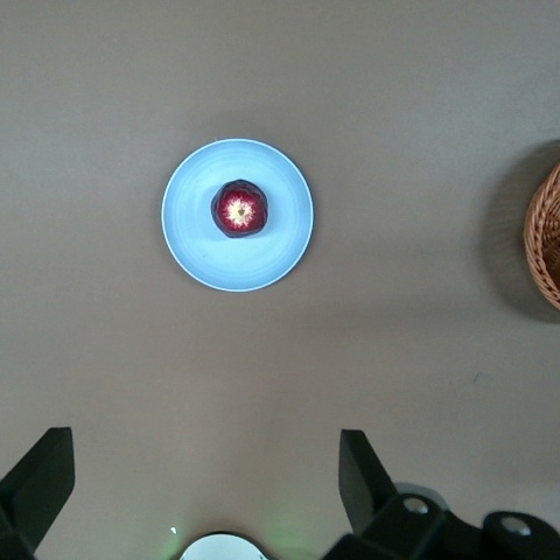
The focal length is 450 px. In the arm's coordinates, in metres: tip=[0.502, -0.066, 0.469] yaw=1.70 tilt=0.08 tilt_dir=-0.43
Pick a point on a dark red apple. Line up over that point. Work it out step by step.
Dark red apple: at (239, 203)
Spot straight below the gripper: (242, 276)
Offset right in the picture ≈ -0.001 m
Offset up in the picture ≈ 0.097 m
Picture right, in the arm's axes = (cos(yaw), sin(yaw)) = (cos(1.70), sin(1.70)) = (-0.129, 0.992)
Picture up, in the arm's axes = (-sin(yaw), cos(yaw)) = (-0.992, -0.129)
Move = offset right × picture right + offset up × picture up = -0.001 × (-0.129, 0.992) + 0.097 × (-0.992, -0.129) = (-0.096, -0.014) m
New position = tip + move = (0.502, -0.066) + (-0.096, -0.014) = (0.406, -0.080) m
Length of the move = √((-0.096)² + (-0.014)²) = 0.097 m
Lined up already (within 0.02 m)? 0.097 ≥ 0.02, so no
